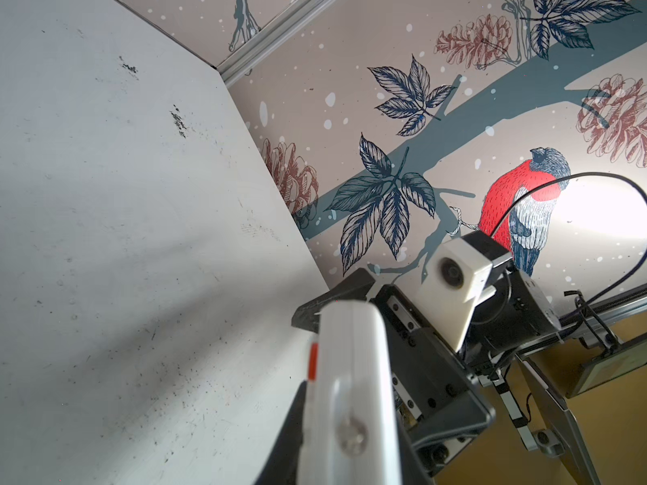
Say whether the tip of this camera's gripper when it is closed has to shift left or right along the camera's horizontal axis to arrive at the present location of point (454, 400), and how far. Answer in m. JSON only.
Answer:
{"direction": "right", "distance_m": 0.081}

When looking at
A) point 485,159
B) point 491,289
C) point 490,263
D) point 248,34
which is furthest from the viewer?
point 248,34

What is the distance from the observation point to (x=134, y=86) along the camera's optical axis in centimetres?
42.6

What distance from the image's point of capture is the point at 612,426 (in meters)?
0.710

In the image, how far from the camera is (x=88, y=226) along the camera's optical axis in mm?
279

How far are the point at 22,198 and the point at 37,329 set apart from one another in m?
0.106

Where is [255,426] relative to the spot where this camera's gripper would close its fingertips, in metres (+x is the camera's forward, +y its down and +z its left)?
(0.253, 0.164, 0.088)

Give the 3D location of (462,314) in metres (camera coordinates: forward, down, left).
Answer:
(0.192, 0.048, -0.101)

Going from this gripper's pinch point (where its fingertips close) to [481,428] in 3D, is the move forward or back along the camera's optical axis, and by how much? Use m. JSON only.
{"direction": "forward", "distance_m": 0.072}

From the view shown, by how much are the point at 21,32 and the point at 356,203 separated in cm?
62.8

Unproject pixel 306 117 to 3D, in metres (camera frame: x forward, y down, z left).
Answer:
(0.765, -0.329, 0.046)

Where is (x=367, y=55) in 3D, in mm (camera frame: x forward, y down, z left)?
(694, -455, -117)

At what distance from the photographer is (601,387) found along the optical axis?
715 millimetres

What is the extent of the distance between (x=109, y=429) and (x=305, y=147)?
68.8cm

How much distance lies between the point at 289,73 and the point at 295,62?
31mm

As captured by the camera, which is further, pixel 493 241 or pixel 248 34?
pixel 248 34

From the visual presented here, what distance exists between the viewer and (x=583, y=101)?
57.6 cm

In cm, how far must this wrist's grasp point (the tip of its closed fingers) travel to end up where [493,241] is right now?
15.5

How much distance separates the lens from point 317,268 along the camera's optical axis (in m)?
0.758

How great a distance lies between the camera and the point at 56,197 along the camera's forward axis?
0.265 metres

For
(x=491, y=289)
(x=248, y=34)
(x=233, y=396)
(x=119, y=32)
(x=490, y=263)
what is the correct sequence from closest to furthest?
1. (x=490, y=263)
2. (x=491, y=289)
3. (x=233, y=396)
4. (x=119, y=32)
5. (x=248, y=34)

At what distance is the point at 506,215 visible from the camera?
650 millimetres

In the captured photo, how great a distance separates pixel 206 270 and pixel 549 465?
41.91 inches

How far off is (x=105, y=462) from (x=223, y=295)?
0.653 ft

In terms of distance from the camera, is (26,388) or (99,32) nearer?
(26,388)

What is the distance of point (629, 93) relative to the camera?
550 millimetres

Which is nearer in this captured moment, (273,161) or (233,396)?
(233,396)
